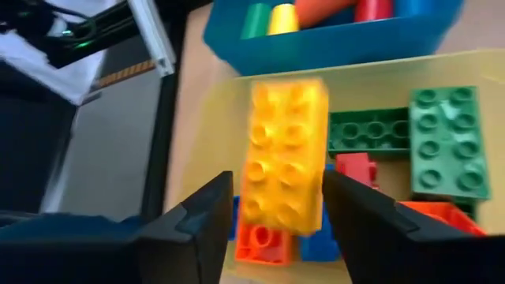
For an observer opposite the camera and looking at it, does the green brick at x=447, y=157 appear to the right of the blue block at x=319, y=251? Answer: No
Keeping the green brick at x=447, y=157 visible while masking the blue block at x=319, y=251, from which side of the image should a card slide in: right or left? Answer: Left
